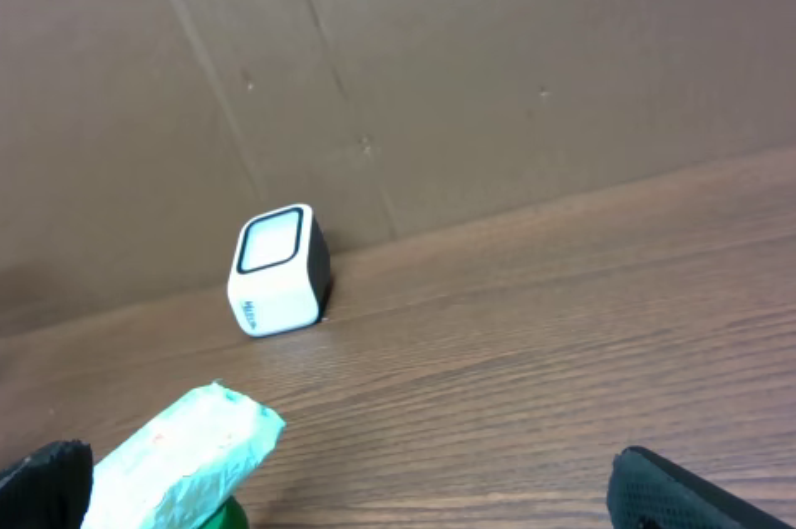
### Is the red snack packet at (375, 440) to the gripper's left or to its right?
no red snack packet visible

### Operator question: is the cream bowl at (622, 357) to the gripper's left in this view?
not in the image

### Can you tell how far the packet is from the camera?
approx. 23.1cm

